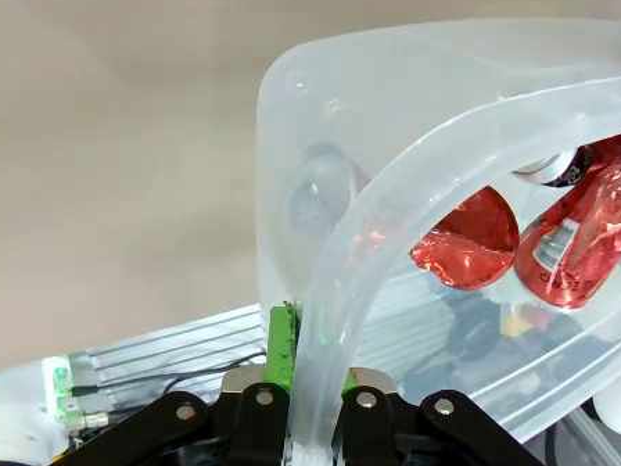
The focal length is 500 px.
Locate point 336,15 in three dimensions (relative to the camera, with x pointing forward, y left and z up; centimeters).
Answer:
(31.5, -1.9, 14.4)

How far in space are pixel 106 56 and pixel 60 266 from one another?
162 mm

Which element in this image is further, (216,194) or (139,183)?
(216,194)

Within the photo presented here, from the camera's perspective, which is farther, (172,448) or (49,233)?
(49,233)

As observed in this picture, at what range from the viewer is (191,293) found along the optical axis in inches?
16.05

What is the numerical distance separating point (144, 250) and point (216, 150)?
95 mm

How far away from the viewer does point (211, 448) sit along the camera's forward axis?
0.100 meters

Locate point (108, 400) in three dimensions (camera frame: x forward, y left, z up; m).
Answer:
(0.605, 0.264, -0.224)

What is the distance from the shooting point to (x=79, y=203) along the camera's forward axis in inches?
12.50

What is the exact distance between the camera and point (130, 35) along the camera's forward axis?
268 mm

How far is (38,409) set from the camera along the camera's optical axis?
48.4 cm

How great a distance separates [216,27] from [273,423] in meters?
0.255

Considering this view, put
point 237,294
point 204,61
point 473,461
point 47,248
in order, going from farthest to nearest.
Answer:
point 237,294 > point 47,248 > point 204,61 > point 473,461

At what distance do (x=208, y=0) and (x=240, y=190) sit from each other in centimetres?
14.3

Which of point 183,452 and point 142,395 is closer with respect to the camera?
point 183,452

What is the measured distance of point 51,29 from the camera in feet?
0.802

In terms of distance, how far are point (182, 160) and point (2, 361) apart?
24.2 centimetres

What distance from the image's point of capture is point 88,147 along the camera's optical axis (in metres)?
0.298

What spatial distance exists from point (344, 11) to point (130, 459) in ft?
0.994

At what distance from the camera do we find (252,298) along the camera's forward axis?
1.451 ft

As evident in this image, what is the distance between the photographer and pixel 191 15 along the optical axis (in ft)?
0.906

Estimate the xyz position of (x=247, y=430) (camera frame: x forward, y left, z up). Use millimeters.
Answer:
(97, 12, -40)

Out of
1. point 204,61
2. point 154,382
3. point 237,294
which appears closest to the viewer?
point 204,61
